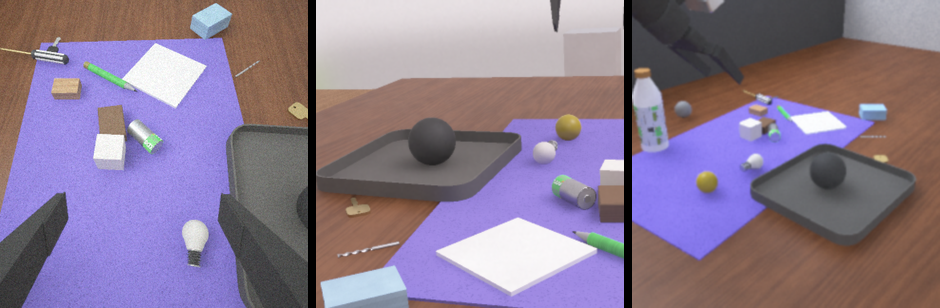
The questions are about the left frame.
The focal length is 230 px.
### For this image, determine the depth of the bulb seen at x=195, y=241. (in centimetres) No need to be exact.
27 cm.

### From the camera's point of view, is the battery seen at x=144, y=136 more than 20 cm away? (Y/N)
Y

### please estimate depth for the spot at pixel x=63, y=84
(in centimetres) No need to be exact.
The spot at pixel x=63, y=84 sits about 37 cm away.

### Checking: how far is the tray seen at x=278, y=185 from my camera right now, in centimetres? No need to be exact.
About 32 cm.

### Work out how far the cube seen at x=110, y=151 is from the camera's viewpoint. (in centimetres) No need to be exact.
Looks like 30 cm.

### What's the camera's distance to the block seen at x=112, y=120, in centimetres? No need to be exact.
Somewhere near 34 cm.

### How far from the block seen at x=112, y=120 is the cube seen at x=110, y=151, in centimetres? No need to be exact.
6 cm or so.

